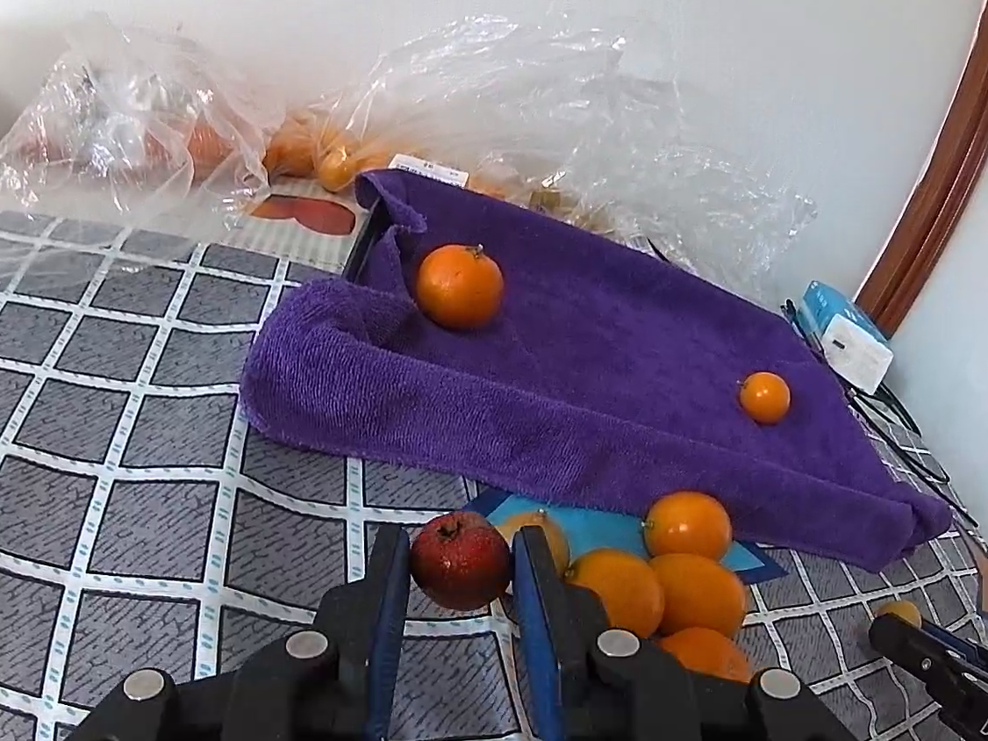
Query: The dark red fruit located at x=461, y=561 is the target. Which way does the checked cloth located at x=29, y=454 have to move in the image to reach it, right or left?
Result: right
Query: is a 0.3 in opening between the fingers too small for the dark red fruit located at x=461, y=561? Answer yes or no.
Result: yes
